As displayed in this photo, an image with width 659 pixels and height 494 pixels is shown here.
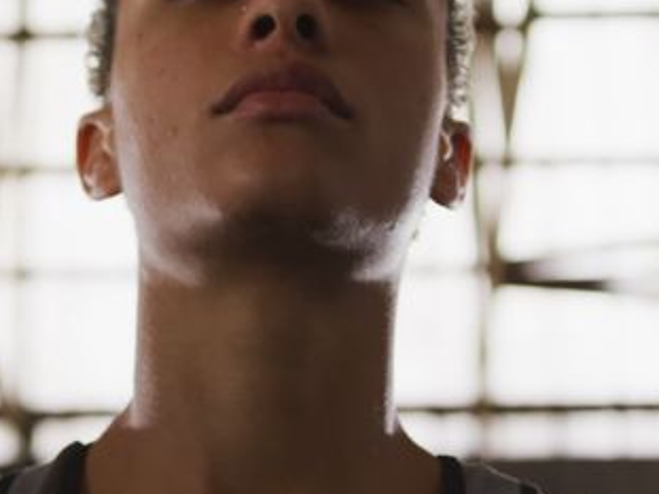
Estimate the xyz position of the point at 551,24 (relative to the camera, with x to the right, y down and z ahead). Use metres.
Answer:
(1.21, -1.21, 11.05)

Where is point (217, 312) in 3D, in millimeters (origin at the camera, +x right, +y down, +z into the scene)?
(-80, 47, 1437)

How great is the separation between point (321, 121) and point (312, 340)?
0.53 ft

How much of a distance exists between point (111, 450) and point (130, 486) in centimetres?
5

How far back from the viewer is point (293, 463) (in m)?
1.44

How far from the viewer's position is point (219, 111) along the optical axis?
1382mm

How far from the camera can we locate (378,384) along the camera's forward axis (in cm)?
147

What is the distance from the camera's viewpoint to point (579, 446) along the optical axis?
10501mm

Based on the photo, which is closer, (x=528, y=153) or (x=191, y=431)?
(x=191, y=431)

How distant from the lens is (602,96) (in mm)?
10907

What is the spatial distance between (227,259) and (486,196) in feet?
27.2

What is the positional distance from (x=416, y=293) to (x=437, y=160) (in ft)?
29.9

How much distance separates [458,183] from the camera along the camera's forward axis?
161 centimetres

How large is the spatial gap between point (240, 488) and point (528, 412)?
9.16 m

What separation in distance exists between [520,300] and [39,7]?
124 inches

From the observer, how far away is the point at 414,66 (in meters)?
1.45

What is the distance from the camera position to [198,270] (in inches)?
56.1

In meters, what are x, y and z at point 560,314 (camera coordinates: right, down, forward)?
(1.22, 0.36, 10.73)

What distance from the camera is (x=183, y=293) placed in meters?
1.46
